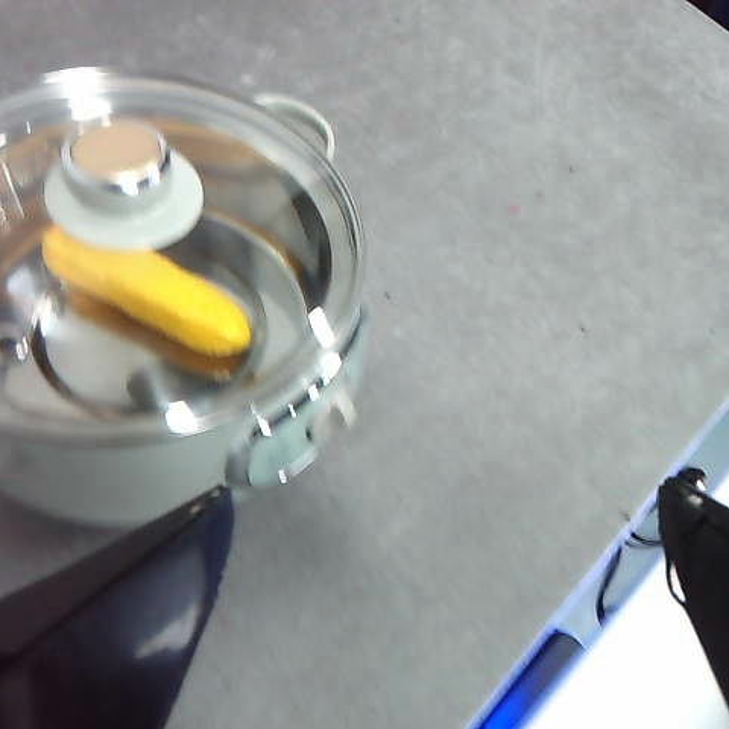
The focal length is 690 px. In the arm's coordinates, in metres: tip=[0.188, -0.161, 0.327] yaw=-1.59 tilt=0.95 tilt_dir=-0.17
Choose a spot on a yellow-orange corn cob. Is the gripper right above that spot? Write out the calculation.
Yellow-orange corn cob: pixel (148, 292)
Spot straight below the gripper: (333, 711)
Gap right in the image: about -0.132 m
Gap up in the image: about 0.209 m
Image right, in the arm's axes = (cos(yaw), sin(yaw)) = (cos(-1.59), sin(-1.59)) = (-0.019, -1.000)
Image up, in the arm's axes = (-sin(yaw), cos(yaw)) = (1.000, -0.019)
Move = gap right * image right + gap up * image up = -0.132 * (-0.019, -1.000) + 0.209 * (1.000, -0.019) = (0.212, 0.128) m
Target = tip + move = (0.188, -0.161) + (0.212, 0.128) = (0.400, -0.033) m
Distance to move = sqrt(0.212^2 + 0.128^2) = 0.248 m
Lined up (within 0.02 m)? 0.248 >= 0.02, so no
